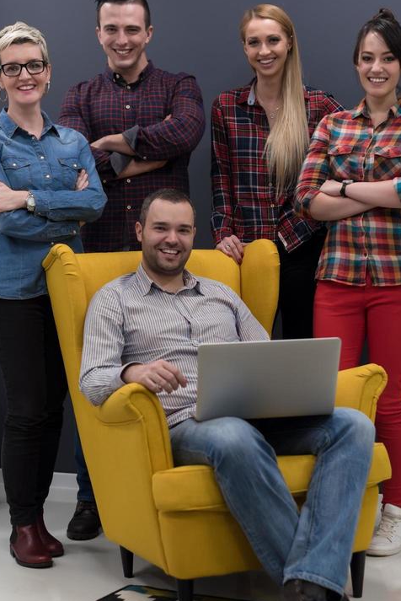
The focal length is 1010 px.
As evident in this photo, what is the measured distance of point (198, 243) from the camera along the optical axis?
13.7 feet

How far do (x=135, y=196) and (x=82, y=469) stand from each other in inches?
39.3

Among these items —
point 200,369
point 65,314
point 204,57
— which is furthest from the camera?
point 204,57

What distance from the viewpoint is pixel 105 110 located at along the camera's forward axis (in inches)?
141

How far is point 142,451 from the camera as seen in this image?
2.66 m

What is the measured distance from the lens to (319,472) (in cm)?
263

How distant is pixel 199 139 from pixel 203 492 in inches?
55.8

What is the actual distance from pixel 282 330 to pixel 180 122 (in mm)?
865

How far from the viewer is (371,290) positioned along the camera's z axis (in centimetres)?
334

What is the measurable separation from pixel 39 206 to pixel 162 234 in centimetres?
44

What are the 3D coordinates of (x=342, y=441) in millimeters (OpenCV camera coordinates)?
(376, 372, 2654)

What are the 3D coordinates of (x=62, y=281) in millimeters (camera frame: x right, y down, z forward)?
(-416, -56, 3045)

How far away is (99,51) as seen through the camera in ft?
13.9

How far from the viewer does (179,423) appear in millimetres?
2787

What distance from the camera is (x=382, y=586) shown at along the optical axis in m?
2.95

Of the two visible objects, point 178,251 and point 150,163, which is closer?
point 178,251

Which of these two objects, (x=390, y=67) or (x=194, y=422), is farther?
(x=390, y=67)

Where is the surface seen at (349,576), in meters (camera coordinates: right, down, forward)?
(0.46, 0.86, 3.09)

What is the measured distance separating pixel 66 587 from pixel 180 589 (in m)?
0.50

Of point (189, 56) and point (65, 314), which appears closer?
point (65, 314)

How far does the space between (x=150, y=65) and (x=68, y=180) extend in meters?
0.63

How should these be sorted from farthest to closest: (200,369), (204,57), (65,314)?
(204,57), (65,314), (200,369)

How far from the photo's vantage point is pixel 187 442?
8.77 ft
